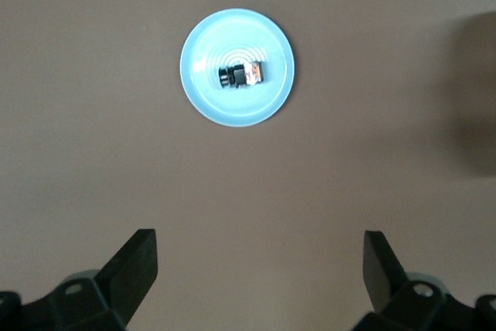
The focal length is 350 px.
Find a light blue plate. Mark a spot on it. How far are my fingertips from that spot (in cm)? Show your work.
Where the fingertips would meet: pixel (260, 249), depth ≈ 16.4 cm
Light blue plate: pixel (234, 35), depth ≈ 56.3 cm
Forward = object depth − fingertip depth = 56.3 − 16.4 = 39.9 cm
Right of the fingertips ≈ -6.6 cm
Down from the fingertips ≈ -19.1 cm
Total distance = √(forward² + right² + down²) = √(39.9² + (-6.6)² + (-19.1)²) = 44.7 cm
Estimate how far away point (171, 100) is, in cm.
59.5
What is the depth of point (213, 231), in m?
0.62
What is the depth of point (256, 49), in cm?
56.4
